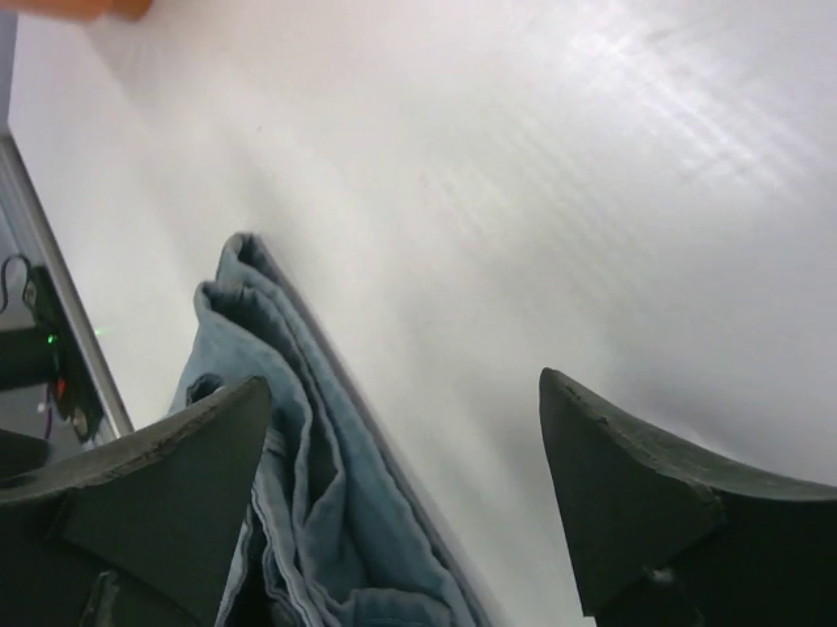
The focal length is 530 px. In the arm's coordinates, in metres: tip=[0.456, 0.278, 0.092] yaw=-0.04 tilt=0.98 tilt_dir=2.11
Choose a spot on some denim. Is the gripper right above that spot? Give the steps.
Denim: pixel (356, 558)
Where the gripper would land: (491, 365)
Gap right in the picture ≈ -0.065 m
Gap up in the picture ≈ -0.091 m
Picture right, in the arm's axes = (cos(yaw), sin(yaw)) = (cos(-0.04), sin(-0.04)) = (0.999, -0.040)
Picture up, in the arm's axes = (-sin(yaw), cos(yaw)) = (0.040, 0.999)
Move = gap right × picture right + gap up × picture up = -0.065 × (0.999, -0.040) + (-0.091) × (0.040, 0.999) = (-0.069, -0.088) m
Goal = tip + move = (0.456, 0.278) + (-0.069, -0.088) = (0.387, 0.190) m
Distance to move = √((-0.069)² + (-0.088)²) = 0.112 m
Lined up (within 0.02 m)? 0.112 ≥ 0.02, so no
